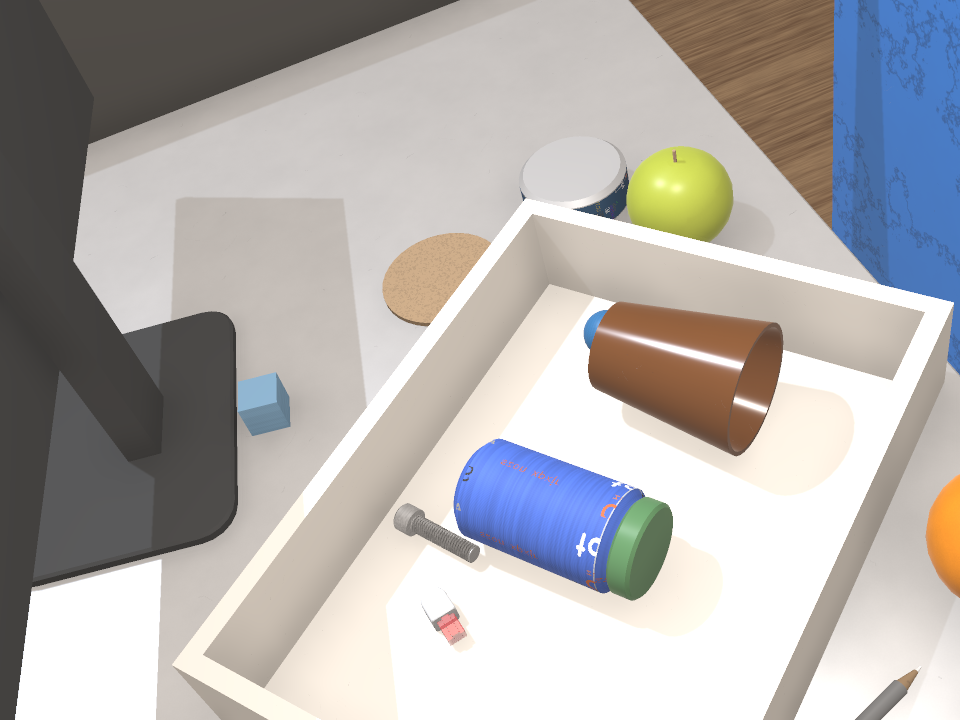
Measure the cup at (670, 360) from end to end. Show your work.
Physical size ≈ 12.5 cm
Edges: (594, 335), (773, 395)
Apparent size = √((773 − 594)² + (395 − 335)²) = 189 px
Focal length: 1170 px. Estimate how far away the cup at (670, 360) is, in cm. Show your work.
Distance from the camera = focal length × physical size / apparent size = 1170 × 12.5 / 189 = 77.4 cm
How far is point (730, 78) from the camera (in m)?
2.146
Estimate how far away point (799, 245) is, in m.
0.858
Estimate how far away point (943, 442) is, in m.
0.725
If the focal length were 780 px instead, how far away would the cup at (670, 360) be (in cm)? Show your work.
Distance from the camera = focal length × physical size / apparent size = 780 × 12.5 / 189 = 51.6 cm
